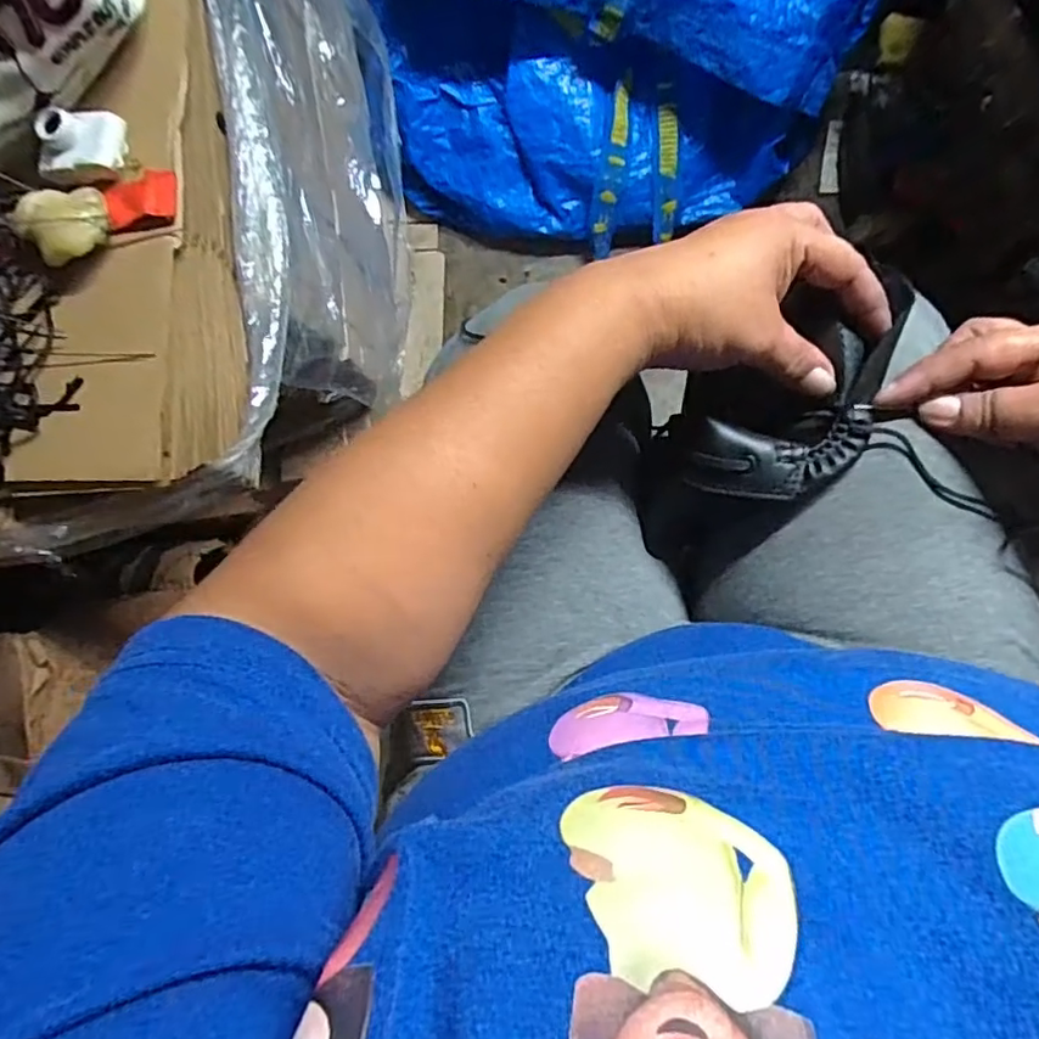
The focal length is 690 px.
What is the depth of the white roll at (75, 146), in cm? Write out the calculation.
Edges: (34, 131), (128, 131)
True size: about 4.7 cm
Apparent size = 128 - 34 = 94 px
Depth = focal length * true size / apparent size = 690 * 4.7 / 94 = 34.5 cm
